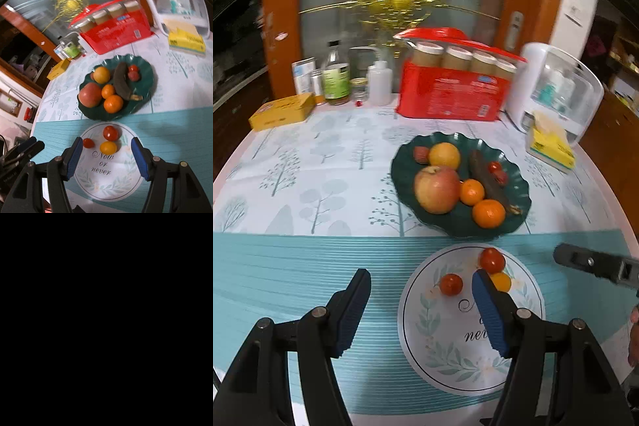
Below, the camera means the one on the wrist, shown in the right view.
Let me know the depth of the point at [565, 239]. Answer: 12 inches
Please estimate how far the point at [454, 331] lies from the worktop at [289, 279]. Answer: 8 inches
Between the point at [336, 363] and the worktop at [289, 279], which is further from where the shot was taken? Answer: The worktop at [289, 279]
which one is more distant the point at [454, 331] or the point at [264, 144] Answer: The point at [264, 144]
Could you figure out which of the point at [532, 88] and the point at [502, 314] is farther away? Answer: The point at [532, 88]
Along the viewing direction, how far away is the point at [326, 279]? Answer: 9 inches
